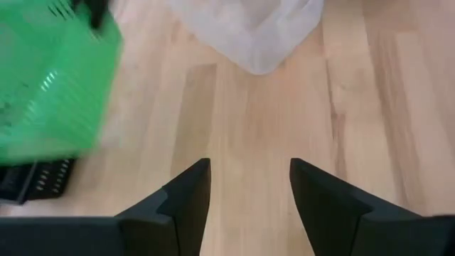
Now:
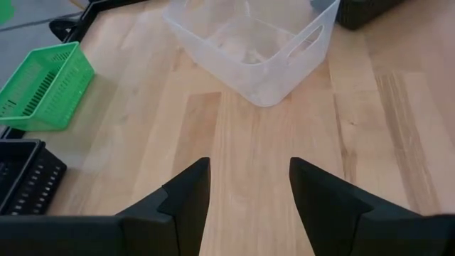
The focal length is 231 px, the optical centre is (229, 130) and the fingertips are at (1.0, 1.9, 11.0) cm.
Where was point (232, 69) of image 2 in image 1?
[226, 39]
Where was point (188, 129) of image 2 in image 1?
[187, 101]
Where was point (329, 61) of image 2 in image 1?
[323, 25]
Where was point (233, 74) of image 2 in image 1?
[228, 44]
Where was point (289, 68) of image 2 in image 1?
[284, 35]
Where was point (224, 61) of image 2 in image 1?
[218, 32]
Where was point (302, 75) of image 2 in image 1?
[296, 40]
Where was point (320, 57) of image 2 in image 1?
[315, 23]
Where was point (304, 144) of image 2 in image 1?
[296, 109]
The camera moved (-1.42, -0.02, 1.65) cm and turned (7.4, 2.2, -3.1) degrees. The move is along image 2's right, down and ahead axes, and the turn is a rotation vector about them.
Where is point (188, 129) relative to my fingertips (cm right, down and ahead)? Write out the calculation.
Same point in image 1: (187, 101)
Lens distortion: small
With the camera's turn undone = (187, 101) rotated by (-7.4, -2.2, 3.1) degrees = (179, 128)
Disparity in x = 179 − 188 = -9 px, too small to triangulate
Depth ≈ 29.9 cm
Right of the camera = (x − centre x) × depth / focal length = (188 − 229) × 29.9 / 231 = -5.3 cm
Down from the camera = (y − centre y) × depth / focal length = (129 − 130) × 29.9 / 231 = -0.1 cm
From the fingertips = (right, down, depth) − fingertips = (-5.3, -0.1, 29.9) − (1.0, 1.9, 11.0) = (-6.3, -2.0, 18.9) cm
Between the fingers? no
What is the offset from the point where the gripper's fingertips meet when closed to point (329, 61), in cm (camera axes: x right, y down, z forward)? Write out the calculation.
Same point in image 1: (323, 25)
Lens distortion: small
With the camera's turn undone = (323, 25) rotated by (-7.4, -2.2, 3.1) degrees = (313, 65)
Disparity in x = 313 − 329 = -16 px
Pixels from centre = 313 − 229 = 84 px
Depth = (focal length × move right − pixels from centre × move ahead) / disparity = (231 × (-1.42) − 84 × 1.65) / (-16) = (-328.02 − 138.6) / (-16) = -466.62 / (-16) = 29.2 cm
Right of the camera = (x − centre x) × depth / focal length = (329 − 229) × 29.2 / 231 = 12.6 cm
Down from the camera = (y − centre y) × depth / focal length = (61 − 130) × 29.2 / 231 = -8.7 cm
From the fingertips = (right, down, depth) − fingertips = (12.6, -8.7, 29.2) − (1.0, 1.9, 11.0) = (11.6, -10.6, 18.2) cm
Between the fingers? no
